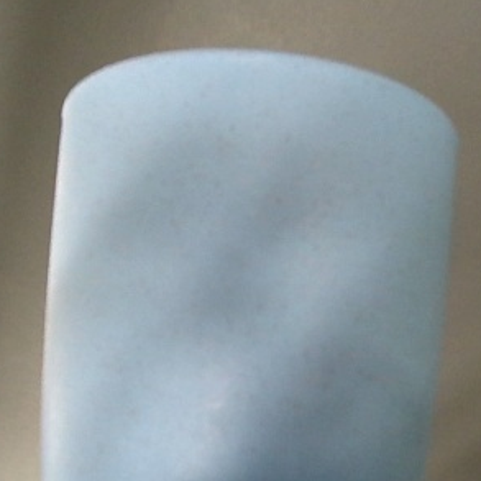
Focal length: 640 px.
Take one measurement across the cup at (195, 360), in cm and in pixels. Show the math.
True size ≈ 6.1 cm
Edges: (45, 349), (436, 380)
Size in the image = √((436 − 45)² + (380 − 349)²) = 392 px
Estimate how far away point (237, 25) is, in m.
0.44
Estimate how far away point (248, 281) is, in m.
0.09
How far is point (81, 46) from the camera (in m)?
0.48
